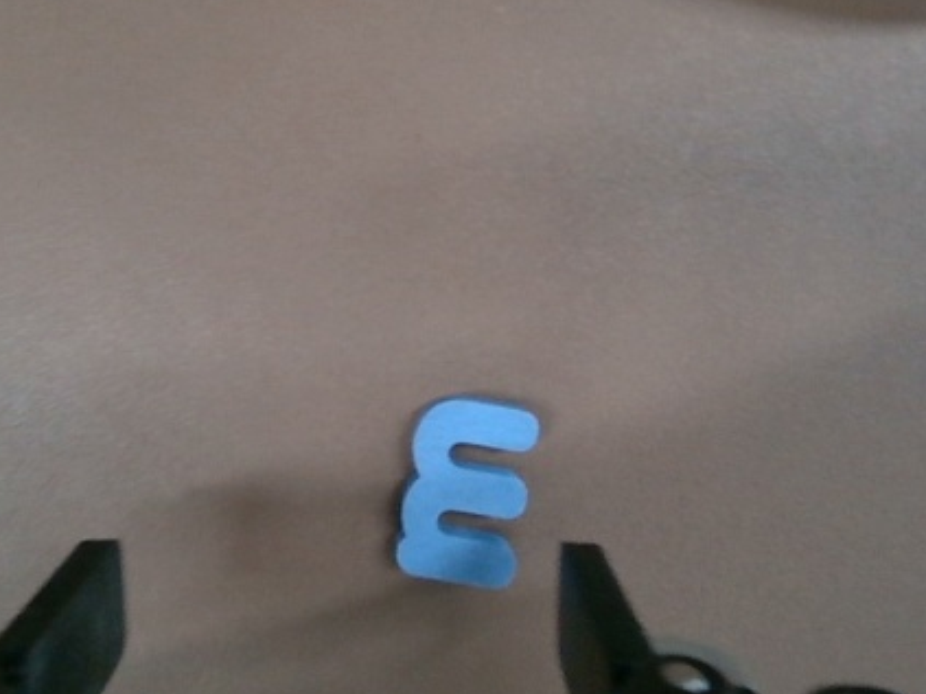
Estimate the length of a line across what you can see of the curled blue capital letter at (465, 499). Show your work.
Physical span ≈ 3.7 cm
Endpoints: (451, 580), (483, 399)
Span in pixels = √((483 − 451)² + (580 − 399)²) = 184 px
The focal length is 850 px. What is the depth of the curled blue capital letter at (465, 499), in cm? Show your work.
Depth = focal length × physical span ÷ span in pixels = 850 × 3.7 ÷ 184 = 17.1 cm
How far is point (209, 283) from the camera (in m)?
0.180
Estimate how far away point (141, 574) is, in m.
0.179
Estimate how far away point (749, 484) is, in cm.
17.7
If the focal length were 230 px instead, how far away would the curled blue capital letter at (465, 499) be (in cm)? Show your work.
Depth = focal length × physical span ÷ span in pixels = 230 × 3.7 ÷ 184 = 4.6 cm
